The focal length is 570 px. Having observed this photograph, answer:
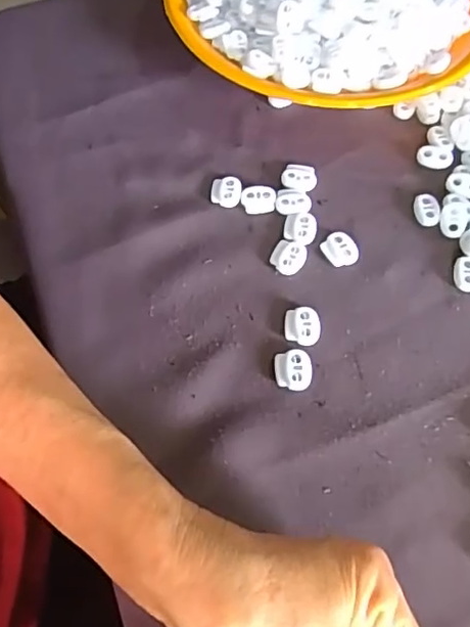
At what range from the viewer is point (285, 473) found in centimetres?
29.0

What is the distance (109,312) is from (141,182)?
0.306ft

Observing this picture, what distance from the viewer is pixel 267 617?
20.0cm

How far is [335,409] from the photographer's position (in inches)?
12.00

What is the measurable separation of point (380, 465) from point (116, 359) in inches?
5.78

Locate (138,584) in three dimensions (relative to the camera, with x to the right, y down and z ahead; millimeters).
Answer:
(-34, 94, 212)

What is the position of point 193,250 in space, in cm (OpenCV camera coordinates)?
(-2.5, -3.9, 34.4)

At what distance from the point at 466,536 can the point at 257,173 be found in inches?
9.24

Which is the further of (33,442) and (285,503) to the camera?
(285,503)

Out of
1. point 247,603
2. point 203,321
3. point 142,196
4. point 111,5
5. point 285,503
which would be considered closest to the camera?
point 247,603

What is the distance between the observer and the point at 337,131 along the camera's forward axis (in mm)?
393

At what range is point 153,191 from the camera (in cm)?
36.4

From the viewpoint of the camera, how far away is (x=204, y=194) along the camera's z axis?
1.194 feet

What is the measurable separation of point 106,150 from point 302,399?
0.209 m

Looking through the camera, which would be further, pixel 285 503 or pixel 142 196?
pixel 142 196

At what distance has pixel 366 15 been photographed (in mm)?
373

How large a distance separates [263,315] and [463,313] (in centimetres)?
11.5

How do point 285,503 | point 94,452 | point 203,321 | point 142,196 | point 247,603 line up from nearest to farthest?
1. point 247,603
2. point 94,452
3. point 285,503
4. point 203,321
5. point 142,196

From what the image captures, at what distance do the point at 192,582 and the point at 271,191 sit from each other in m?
0.231

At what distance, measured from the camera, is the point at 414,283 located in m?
0.338

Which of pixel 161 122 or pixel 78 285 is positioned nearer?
pixel 78 285

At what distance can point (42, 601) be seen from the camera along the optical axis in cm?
32.4

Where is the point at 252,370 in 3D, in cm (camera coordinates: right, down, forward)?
(1.0, 3.0, 31.4)
